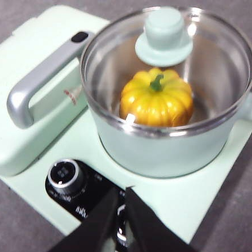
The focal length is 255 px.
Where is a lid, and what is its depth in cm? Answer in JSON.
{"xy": [164, 42], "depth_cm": 20.5}
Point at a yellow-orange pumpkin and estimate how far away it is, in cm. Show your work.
Pixel: (156, 98)
Endpoints: (121, 97), (192, 97)
Span in the image = 192 - 121 = 71 px
Actual span ≈ 7.5 cm
Distance from the camera = focal length × actual span / span in the image = 255 × 7.5 / 71 = 26.9 cm
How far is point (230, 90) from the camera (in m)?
0.24
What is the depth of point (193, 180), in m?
0.27
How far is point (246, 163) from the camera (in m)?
0.33
